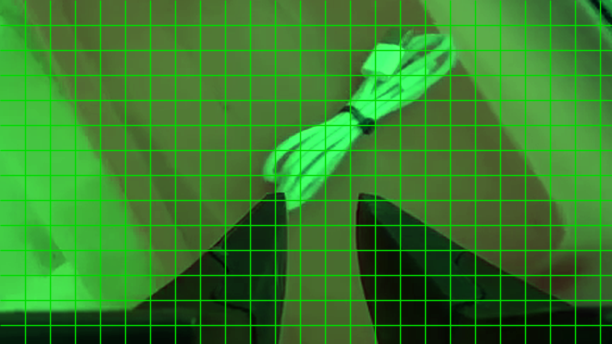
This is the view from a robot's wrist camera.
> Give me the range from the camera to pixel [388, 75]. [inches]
8.1
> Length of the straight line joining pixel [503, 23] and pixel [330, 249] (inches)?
5.2
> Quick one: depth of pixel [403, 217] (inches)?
3.7
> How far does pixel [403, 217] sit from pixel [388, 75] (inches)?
5.0
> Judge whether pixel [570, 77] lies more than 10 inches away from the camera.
no
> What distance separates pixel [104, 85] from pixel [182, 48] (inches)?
1.5
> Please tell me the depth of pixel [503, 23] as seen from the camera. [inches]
8.4
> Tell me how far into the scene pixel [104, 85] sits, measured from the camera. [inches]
7.7
